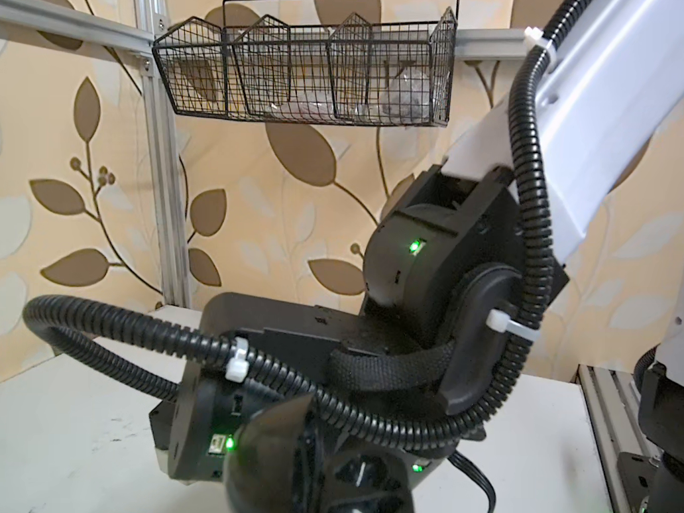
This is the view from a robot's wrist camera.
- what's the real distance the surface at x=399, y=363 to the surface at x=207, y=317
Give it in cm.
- around 7.7 cm
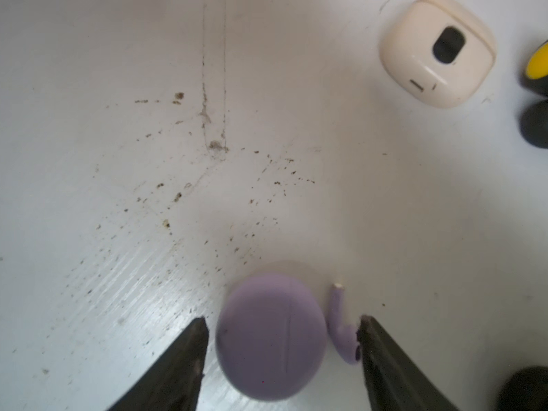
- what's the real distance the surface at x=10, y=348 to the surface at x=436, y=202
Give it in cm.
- around 21.5 cm
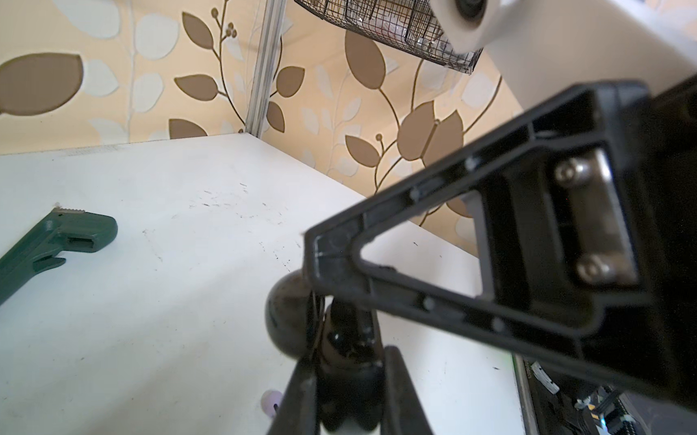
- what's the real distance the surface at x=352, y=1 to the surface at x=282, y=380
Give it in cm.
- around 64.7 cm
